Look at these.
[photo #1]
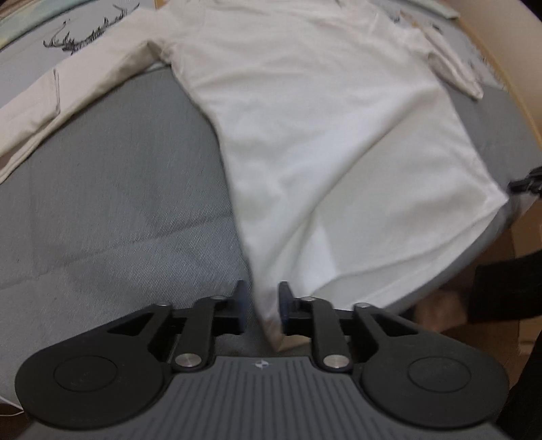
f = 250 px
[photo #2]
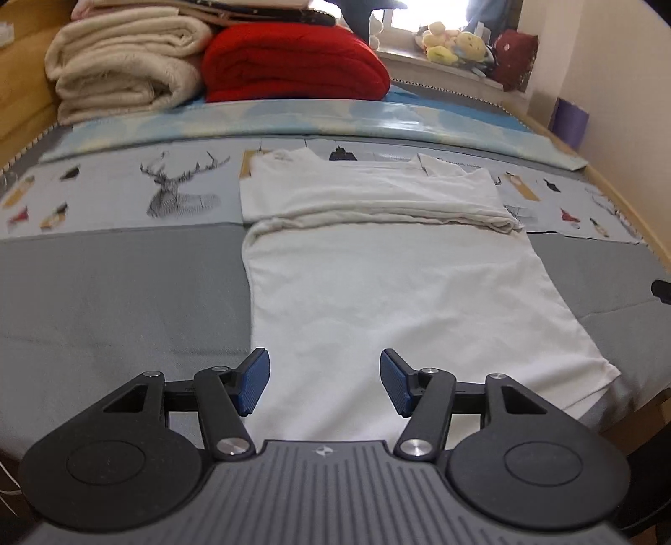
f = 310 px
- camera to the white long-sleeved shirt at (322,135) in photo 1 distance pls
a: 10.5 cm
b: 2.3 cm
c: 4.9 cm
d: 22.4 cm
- d
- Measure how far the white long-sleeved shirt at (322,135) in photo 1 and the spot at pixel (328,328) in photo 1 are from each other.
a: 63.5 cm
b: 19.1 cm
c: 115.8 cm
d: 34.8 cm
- b
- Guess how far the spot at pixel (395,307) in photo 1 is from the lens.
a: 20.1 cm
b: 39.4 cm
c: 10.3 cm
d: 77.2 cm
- a
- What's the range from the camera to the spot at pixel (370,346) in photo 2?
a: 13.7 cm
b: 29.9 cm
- b
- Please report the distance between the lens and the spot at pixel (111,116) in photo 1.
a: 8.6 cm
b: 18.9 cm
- b
